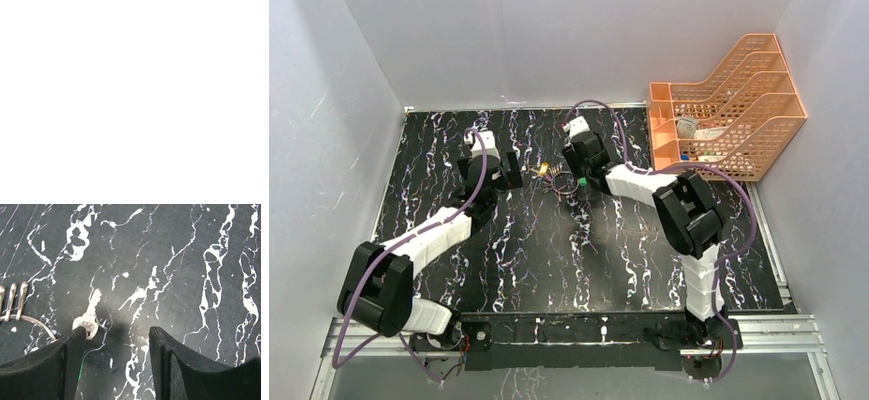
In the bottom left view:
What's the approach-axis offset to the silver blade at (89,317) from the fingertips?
Roughly 3.9 centimeters ahead of the tips.
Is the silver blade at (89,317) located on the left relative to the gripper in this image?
Yes.
